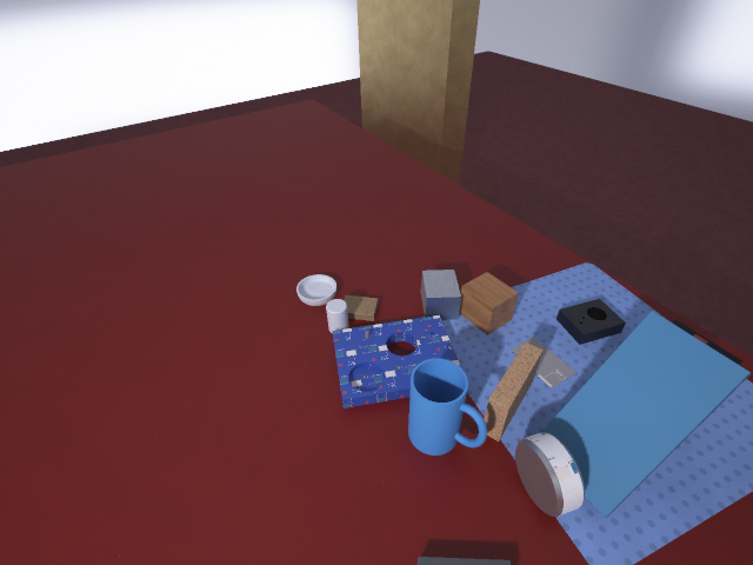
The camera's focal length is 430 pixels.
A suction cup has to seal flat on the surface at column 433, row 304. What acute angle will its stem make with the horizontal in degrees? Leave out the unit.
1
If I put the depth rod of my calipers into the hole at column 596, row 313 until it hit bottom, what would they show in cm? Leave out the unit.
1.4
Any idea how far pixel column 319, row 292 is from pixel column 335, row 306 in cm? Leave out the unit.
11.0
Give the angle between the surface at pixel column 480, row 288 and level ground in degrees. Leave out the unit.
1
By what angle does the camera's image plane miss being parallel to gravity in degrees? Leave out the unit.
40
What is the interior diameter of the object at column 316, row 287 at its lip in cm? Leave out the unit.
6.7
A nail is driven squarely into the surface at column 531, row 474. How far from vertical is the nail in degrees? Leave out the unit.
90
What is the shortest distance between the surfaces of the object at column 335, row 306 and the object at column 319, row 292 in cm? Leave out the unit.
4.5
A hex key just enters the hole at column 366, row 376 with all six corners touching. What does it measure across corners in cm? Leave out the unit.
5.3
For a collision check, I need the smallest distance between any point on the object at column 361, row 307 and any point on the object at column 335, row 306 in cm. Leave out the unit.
0.7
